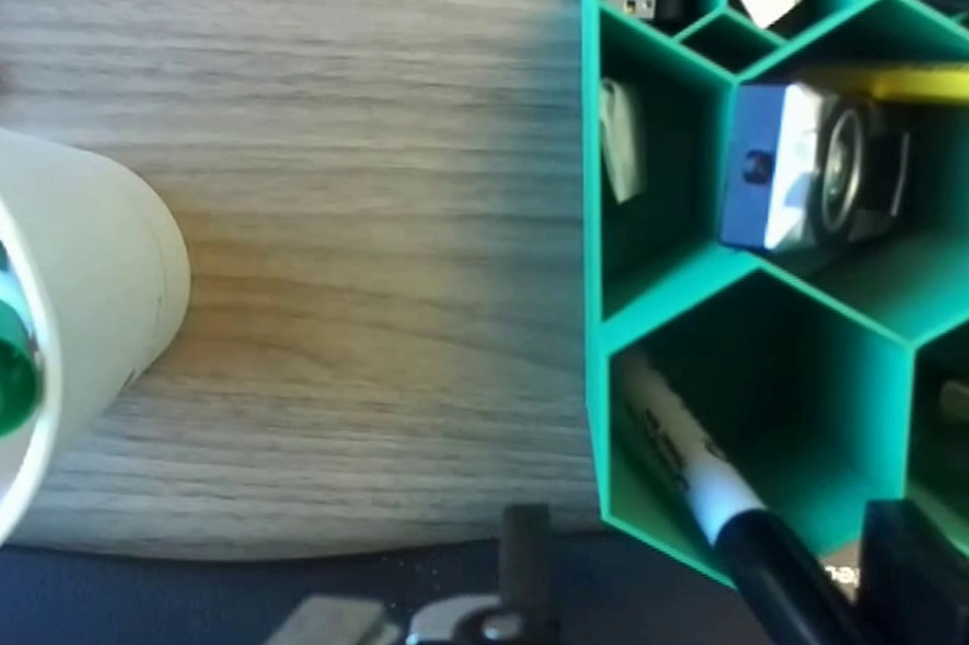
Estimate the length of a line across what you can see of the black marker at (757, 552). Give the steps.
Actual size ≈ 1.3 cm
Endpoints: (728, 575), (790, 528)
Size in pixels = √((790 - 728)² + (575 - 528)²) = 78 px
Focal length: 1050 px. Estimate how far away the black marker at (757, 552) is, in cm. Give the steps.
Distance = focal length × actual size / size in pixels = 1050 × 1.3 / 78 = 17.5 cm
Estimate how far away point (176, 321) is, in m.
0.27
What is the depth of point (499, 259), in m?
0.26
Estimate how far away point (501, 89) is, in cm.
25.3
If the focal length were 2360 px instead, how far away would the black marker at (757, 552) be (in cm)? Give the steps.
Distance = focal length × actual size / size in pixels = 2360 × 1.3 / 78 = 39.3 cm
